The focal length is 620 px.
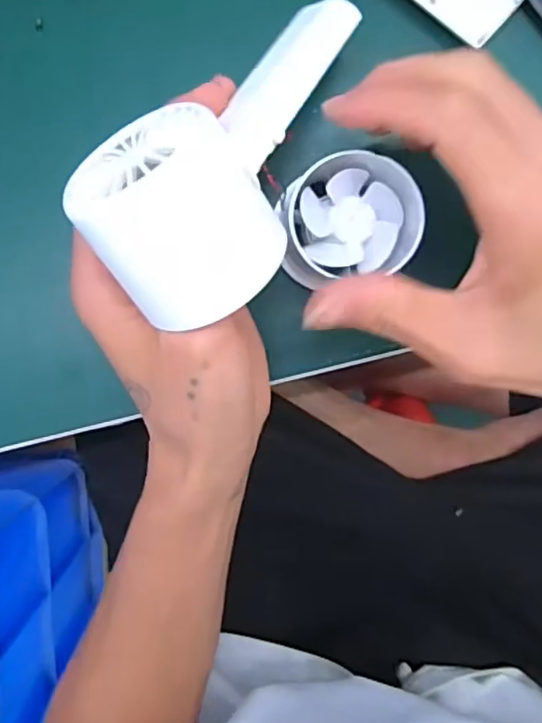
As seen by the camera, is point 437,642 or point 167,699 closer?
point 167,699

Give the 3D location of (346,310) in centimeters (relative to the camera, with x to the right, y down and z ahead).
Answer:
(2.5, -1.9, 21.8)

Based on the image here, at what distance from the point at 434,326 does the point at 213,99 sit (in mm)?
113

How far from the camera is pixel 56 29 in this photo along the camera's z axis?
280 mm

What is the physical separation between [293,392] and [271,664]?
20.1 cm

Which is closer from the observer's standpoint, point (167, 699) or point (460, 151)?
point (460, 151)

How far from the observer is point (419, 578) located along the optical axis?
527 millimetres

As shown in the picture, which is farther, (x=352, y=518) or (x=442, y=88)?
(x=352, y=518)

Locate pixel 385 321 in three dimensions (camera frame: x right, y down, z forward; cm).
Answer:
(3.9, -1.5, 22.2)

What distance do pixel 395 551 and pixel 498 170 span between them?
39.7cm

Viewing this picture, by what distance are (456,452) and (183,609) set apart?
320 millimetres

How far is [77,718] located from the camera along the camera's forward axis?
305 millimetres

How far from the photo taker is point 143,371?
223 millimetres

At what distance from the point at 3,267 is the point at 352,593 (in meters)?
0.38

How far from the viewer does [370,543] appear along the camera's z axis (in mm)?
535

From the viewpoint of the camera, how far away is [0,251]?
1.029 ft

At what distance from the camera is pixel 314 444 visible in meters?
0.54

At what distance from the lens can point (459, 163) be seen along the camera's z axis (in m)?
0.20

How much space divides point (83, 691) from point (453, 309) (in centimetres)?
24.1

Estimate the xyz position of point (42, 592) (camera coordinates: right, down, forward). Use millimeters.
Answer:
(-200, 196, 550)

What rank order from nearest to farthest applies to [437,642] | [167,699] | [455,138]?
[455,138] < [167,699] < [437,642]

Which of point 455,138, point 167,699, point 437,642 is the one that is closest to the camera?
point 455,138

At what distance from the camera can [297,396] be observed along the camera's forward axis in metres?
0.54
